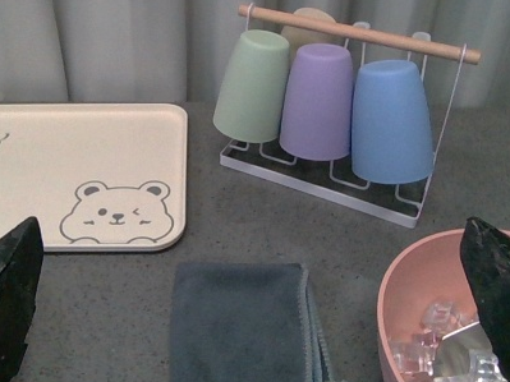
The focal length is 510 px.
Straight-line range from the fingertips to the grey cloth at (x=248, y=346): 33.2 cm.
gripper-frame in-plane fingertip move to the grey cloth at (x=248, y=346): Right 2.9 cm; down 28.1 cm.
